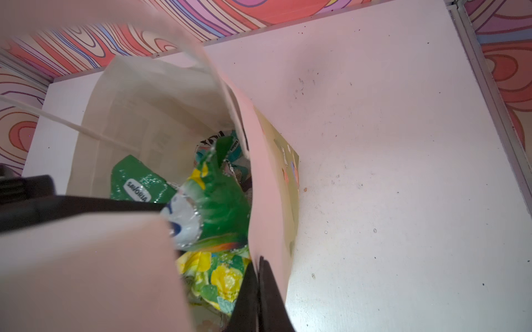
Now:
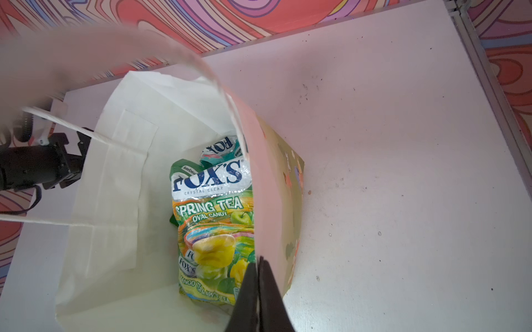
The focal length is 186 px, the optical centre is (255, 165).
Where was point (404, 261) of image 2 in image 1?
[399, 258]
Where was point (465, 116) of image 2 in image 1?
[461, 112]
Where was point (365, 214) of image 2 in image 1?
[360, 211]
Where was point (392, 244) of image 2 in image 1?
[387, 241]
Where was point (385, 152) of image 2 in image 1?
[382, 148]
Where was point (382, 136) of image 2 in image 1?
[378, 132]
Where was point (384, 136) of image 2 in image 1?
[380, 132]
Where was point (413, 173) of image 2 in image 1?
[408, 170]
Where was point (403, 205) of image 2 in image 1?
[399, 202]
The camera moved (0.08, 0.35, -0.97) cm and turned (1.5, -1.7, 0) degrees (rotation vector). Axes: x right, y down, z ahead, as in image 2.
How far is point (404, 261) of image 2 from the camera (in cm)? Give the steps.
Same point in image 1: (399, 258)
Lens distortion: small, but non-square pixels can throw off triangulation
Estimated depth ≈ 29.0 cm
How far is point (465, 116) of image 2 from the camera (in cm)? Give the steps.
Same point in image 1: (461, 112)
Lens distortion: small
With the camera's turn undone = (461, 112) rotated by (-1.5, 1.7, 0) degrees = (472, 116)
Shift in x = 472 - 465 = 7 px, too small to triangulate
Estimated depth ≈ 32.6 cm
